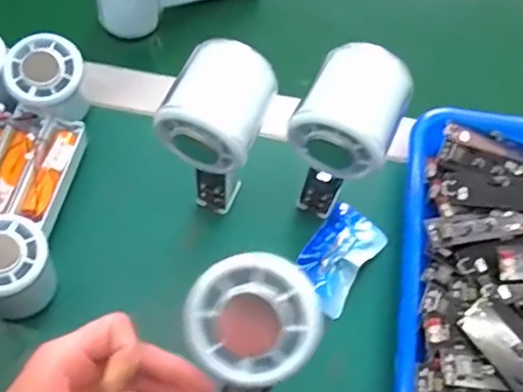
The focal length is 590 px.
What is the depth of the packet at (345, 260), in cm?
44.0
